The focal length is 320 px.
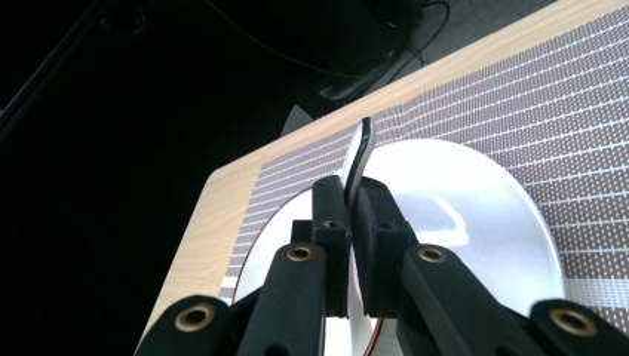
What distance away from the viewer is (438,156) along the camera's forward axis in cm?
20.4

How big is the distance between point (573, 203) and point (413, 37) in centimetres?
155.1

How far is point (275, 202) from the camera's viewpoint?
1.189ft

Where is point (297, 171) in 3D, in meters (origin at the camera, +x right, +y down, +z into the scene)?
(-0.018, -0.007, 0.358)

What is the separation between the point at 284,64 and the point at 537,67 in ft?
4.785

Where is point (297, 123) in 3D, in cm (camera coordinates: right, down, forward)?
(-8.6, -28.1, 168.3)

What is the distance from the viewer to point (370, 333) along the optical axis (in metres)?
0.094

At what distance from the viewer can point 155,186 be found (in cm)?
111.7

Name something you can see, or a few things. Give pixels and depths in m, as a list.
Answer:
- spoon (359, 149): 0.112 m
- bowl (459, 193): 0.189 m

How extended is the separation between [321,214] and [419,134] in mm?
187

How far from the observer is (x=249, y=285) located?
200mm

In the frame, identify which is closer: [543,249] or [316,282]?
[316,282]

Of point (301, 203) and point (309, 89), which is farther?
point (309, 89)

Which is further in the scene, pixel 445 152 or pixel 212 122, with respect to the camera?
pixel 212 122

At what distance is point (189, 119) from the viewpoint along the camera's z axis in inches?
49.24

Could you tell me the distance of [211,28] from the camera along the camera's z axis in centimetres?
136.3

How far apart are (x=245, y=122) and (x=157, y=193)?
511 millimetres

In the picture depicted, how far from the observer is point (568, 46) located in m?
0.192
